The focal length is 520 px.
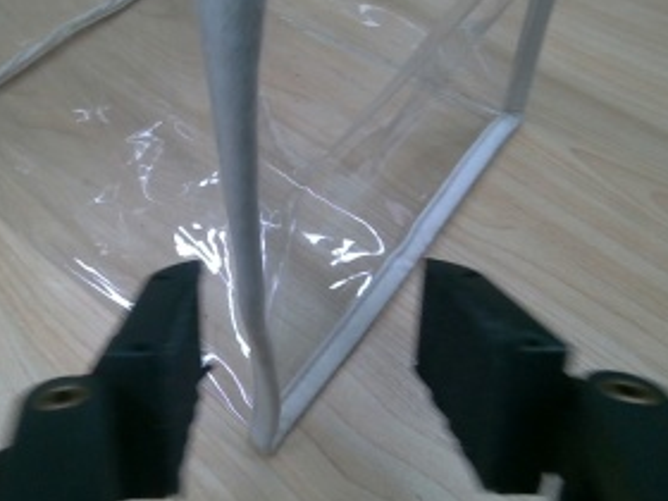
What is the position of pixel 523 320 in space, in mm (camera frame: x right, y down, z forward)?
(27, 10, 79)

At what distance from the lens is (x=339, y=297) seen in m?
0.21

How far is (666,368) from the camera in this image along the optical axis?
0.20m

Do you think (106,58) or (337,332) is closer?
(337,332)

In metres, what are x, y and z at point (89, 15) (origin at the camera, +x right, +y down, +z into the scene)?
(-0.154, -0.148, 0.311)

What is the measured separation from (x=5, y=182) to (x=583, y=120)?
0.28 m

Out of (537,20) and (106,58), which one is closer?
(537,20)

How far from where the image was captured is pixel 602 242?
233mm

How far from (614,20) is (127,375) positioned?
0.36 m

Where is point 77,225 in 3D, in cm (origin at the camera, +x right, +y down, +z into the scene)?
(-11.5, -1.1, 21.9)

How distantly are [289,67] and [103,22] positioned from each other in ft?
0.41

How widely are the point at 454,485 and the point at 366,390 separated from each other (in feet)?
0.13

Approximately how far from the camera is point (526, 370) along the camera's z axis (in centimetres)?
7.2

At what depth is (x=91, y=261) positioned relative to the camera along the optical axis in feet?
0.69

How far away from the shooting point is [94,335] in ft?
0.62

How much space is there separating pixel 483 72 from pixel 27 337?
0.852ft

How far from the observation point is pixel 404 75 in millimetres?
290

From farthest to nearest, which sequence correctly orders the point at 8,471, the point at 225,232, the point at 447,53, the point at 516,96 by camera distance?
the point at 447,53 > the point at 516,96 > the point at 225,232 > the point at 8,471

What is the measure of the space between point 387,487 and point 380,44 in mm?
238

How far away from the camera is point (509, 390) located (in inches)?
2.87

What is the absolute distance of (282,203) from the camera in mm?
234

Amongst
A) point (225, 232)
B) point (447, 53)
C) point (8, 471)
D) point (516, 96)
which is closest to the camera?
point (8, 471)

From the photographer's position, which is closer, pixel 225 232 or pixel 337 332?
pixel 337 332
